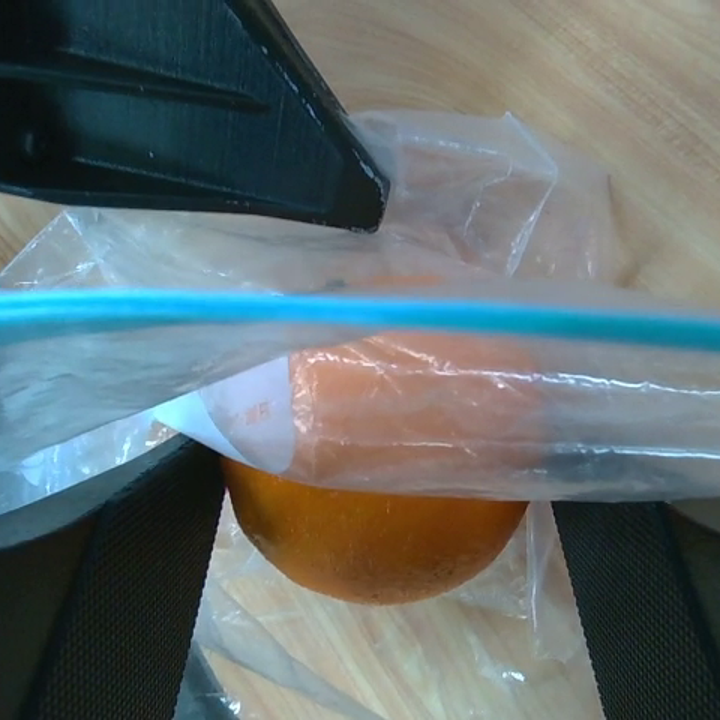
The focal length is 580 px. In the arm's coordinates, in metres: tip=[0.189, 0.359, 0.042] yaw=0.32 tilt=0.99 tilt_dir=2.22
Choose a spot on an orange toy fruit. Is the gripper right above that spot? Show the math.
Orange toy fruit: at (369, 531)
Where the gripper would land: (386, 436)
Offset right in the image ~ 0.016 m, after correcting for the viewing angle (in raw pixels, the point is left of the landing spot)
Offset up in the image ~ -0.014 m
Image right, in the arm's axes = (cos(yaw), sin(yaw)) = (cos(0.32), sin(0.32)) = (0.949, 0.315)
Image up, in the arm's axes = (-sin(yaw), cos(yaw)) = (-0.315, 0.949)
Move = offset right * image right + offset up * image up = 0.016 * (0.949, 0.315) + (-0.014) * (-0.315, 0.949) = (0.020, -0.008) m
Target = tip + move = (0.189, 0.359) + (0.020, -0.008) = (0.209, 0.351) m
Length of the move = sqrt(0.020**2 + (-0.008)**2) = 0.022 m
Lined up (within 0.02 m)? 0.022 >= 0.02, so no
